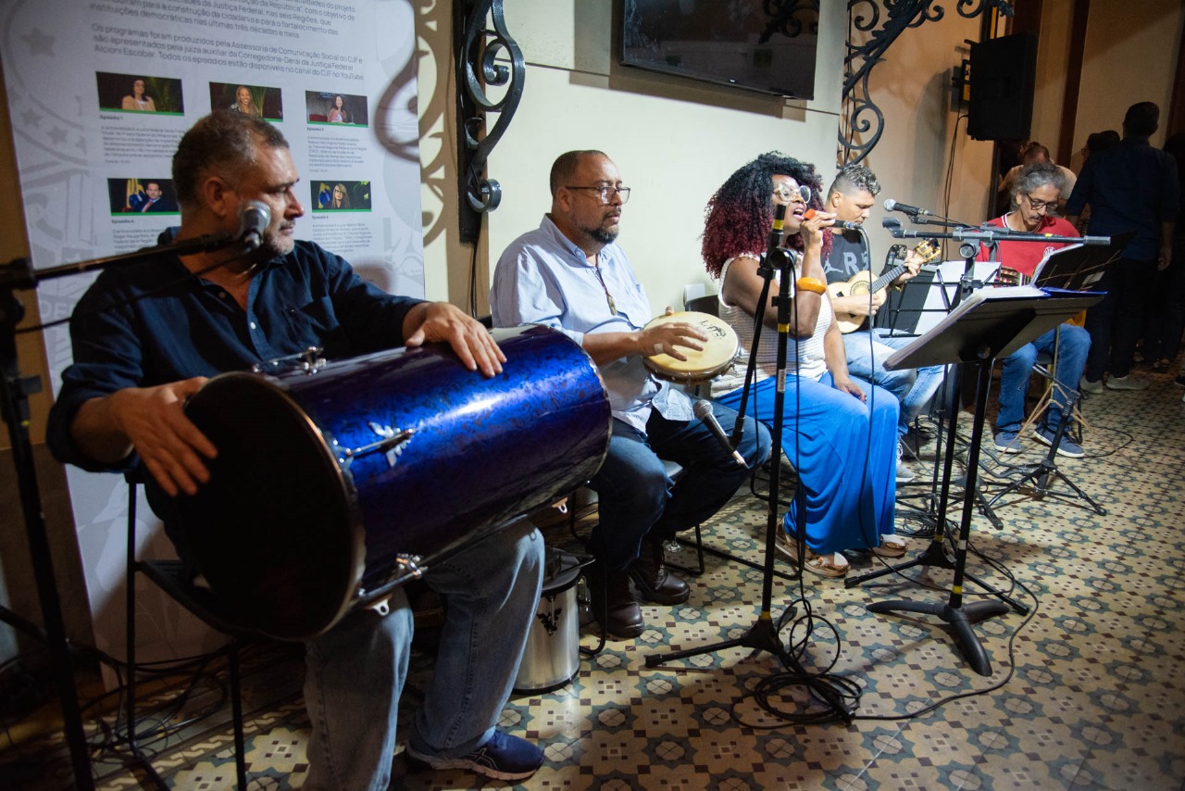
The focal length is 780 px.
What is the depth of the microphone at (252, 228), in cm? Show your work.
Edges: (256, 200), (253, 249)
Physical size parallel to the image plane ≈ 7.6 cm
Size in the image = √((256 − 253)² + (249 − 200)²) = 49 px
Distance from the camera = focal length × physical size ÷ size in the image = 780 × 7.6 ÷ 49 = 121.0 cm
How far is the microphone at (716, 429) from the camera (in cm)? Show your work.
Edges: (698, 398), (738, 465)
Physical size parallel to the image plane ≈ 23.4 cm
Size in the image = √((738 − 698)² + (465 − 398)²) = 78 px
Distance from the camera = focal length × physical size ÷ size in the image = 780 × 23.4 ÷ 78 = 234.0 cm
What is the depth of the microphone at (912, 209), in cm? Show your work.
Edges: (883, 204), (934, 214)
Physical size parallel to the image plane ≈ 18.2 cm
Size in the image = √((934 − 883)² + (214 − 204)²) = 52 px
Distance from the camera = focal length × physical size ÷ size in the image = 780 × 18.2 ÷ 52 = 273.0 cm
